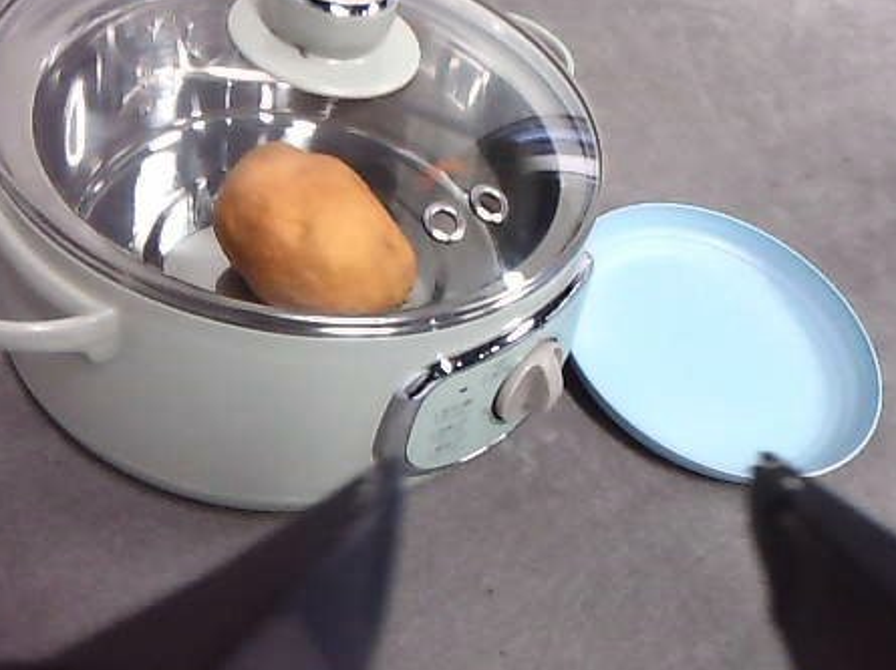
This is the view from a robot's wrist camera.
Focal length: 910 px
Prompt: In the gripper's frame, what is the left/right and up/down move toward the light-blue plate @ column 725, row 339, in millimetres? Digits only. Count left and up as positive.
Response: [-87, -139]

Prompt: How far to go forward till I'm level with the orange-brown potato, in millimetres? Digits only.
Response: 240

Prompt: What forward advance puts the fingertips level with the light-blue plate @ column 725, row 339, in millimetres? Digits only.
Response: 384

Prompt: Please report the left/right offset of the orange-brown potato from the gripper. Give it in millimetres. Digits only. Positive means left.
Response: 105

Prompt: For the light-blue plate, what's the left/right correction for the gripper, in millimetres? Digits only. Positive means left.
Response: -87

